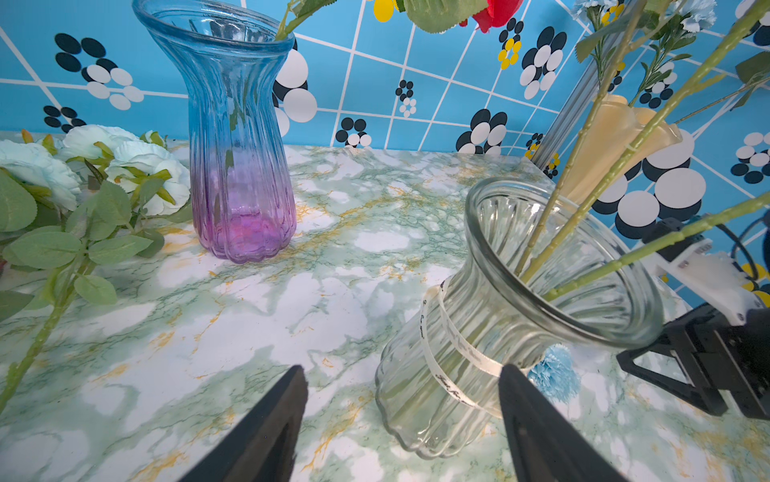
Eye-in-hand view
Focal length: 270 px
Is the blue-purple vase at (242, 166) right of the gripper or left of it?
Looks like left.
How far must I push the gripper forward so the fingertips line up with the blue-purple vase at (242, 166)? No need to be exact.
It's 0.19 m.
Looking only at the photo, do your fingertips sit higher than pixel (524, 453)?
Yes.
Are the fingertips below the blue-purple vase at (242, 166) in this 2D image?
Yes.
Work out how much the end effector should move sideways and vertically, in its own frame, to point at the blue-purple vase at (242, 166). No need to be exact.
It's 0.15 m left and 0.02 m up.
